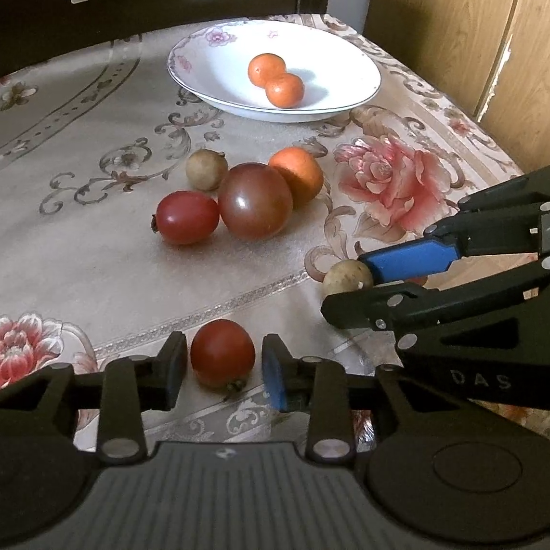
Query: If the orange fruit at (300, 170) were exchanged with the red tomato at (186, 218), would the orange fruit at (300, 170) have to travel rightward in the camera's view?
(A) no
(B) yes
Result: (A) no
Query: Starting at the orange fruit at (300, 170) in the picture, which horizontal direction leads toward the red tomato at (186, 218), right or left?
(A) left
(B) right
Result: (A) left
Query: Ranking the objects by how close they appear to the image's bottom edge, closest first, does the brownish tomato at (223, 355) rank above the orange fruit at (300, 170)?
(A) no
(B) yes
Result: (B) yes
